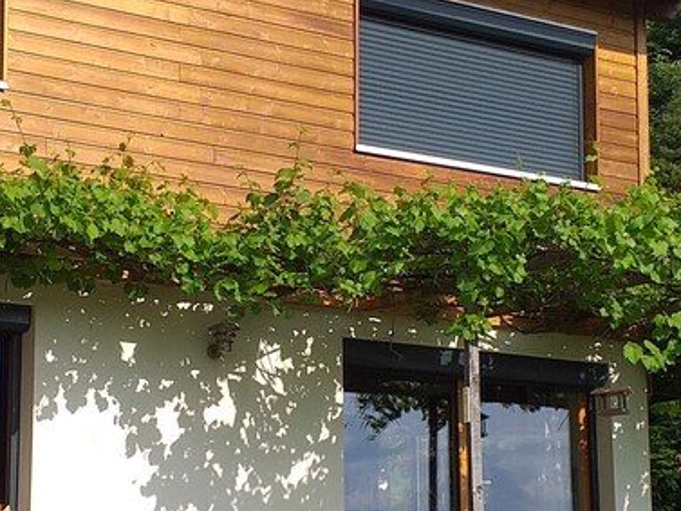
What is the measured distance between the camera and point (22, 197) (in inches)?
368

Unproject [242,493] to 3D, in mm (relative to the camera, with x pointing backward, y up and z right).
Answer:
(-10717, -1466, -600)

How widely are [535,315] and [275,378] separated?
1962 mm

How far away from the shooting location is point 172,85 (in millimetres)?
10941

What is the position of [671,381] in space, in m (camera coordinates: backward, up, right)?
(-13.78, -0.99, 2.57)

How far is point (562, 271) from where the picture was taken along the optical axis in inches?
420

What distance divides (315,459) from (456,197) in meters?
1.93

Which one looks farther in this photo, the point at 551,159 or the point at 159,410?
the point at 551,159

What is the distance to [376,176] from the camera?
1165cm

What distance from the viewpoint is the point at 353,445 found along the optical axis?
11.5 meters

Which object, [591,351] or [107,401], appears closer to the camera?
[107,401]

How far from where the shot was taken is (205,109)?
11.0 m

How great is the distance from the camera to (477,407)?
10196mm

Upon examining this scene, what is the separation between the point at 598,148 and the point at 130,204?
4214 mm

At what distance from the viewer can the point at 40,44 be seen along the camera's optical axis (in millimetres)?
10440

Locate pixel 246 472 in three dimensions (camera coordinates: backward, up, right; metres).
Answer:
(-10.77, -1.34, -0.58)

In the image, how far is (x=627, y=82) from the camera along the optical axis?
13011 millimetres

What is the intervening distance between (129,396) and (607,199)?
13.0 ft

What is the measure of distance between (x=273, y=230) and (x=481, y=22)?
293cm

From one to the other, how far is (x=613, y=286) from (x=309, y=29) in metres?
2.68
